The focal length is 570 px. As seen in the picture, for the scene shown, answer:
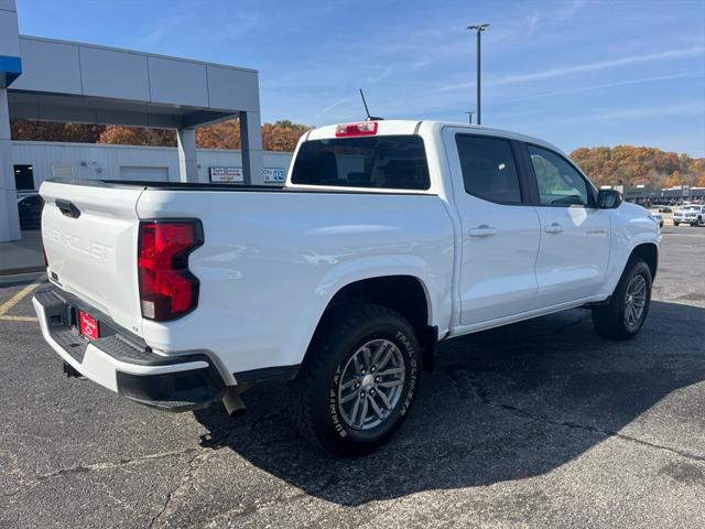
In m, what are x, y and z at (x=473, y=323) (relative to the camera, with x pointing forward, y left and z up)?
(4.02, -0.85, -0.42)

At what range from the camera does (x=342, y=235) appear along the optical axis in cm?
305

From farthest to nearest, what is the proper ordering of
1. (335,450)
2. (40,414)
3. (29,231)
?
(29,231) → (40,414) → (335,450)

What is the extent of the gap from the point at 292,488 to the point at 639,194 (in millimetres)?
68974

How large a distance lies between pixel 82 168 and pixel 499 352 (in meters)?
26.8

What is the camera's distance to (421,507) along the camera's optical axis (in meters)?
2.86

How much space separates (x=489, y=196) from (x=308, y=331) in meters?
1.88

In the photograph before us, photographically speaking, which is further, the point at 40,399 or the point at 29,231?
the point at 29,231

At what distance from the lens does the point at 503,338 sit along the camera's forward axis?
5.88m

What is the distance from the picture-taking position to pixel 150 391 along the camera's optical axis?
257 cm

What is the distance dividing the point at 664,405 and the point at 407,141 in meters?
2.69

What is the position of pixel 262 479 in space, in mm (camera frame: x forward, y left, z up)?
(3107, 490, -1175)

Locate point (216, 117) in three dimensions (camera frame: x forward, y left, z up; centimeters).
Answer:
(2100, 502, 542)

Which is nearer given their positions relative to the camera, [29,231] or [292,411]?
[292,411]

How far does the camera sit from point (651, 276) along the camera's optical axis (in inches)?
241

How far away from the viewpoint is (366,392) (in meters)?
3.38

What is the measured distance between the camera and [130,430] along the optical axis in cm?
369

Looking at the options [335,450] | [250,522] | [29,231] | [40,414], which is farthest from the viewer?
[29,231]

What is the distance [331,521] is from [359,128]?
114 inches

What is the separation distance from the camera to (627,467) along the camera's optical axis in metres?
3.24

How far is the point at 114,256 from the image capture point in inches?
109

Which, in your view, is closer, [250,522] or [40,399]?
[250,522]

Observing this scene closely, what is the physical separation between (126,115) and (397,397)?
2066cm
